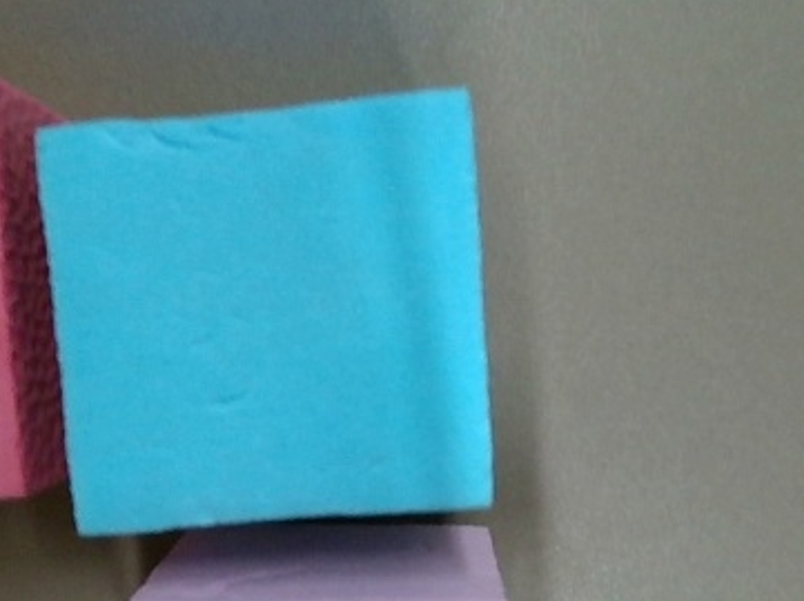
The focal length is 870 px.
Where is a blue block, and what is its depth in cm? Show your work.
Location: (266, 272)
Endpoints: (58, 332), (480, 297)
Size in the image = √((480 − 58)² + (332 − 297)²) = 423 px
Actual size ≈ 5.9 cm
Distance from the camera = focal length × actual size ÷ size in the image = 870 × 5.9 ÷ 423 = 12.1 cm
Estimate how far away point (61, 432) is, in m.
0.135
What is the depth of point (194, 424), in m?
0.121
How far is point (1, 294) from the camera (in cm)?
12.1
